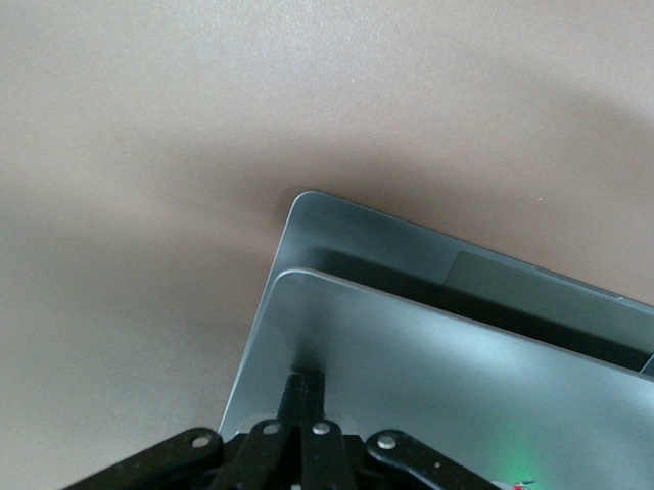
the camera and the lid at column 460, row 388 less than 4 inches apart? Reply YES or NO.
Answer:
NO.
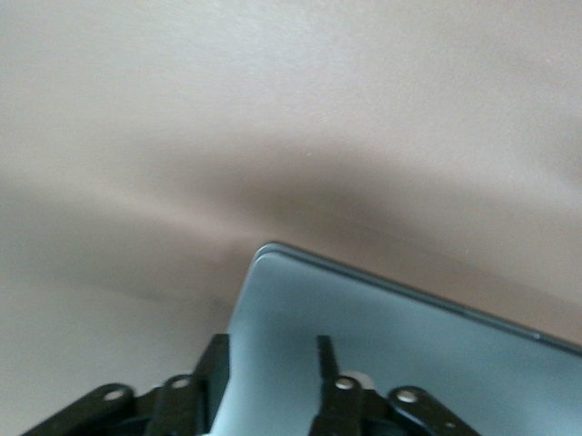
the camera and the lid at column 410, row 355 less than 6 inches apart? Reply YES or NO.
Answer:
NO.
